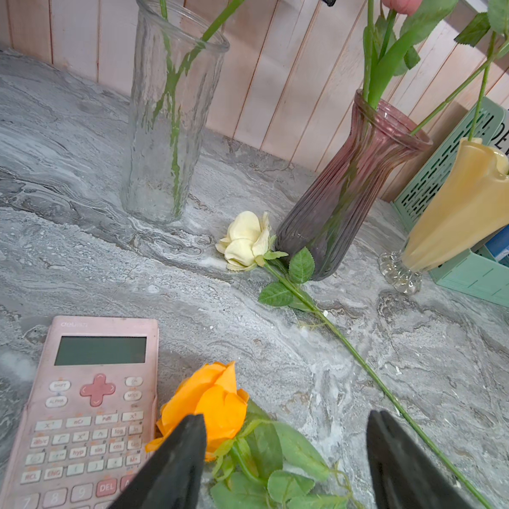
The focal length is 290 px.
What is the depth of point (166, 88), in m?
0.25
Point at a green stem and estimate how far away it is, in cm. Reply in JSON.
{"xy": [289, 285], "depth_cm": 36.4}
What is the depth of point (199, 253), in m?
0.35
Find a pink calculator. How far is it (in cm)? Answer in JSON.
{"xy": [85, 432], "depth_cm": 18.8}
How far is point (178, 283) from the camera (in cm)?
30.9
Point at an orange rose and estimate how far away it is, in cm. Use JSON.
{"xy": [206, 395], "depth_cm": 19.4}
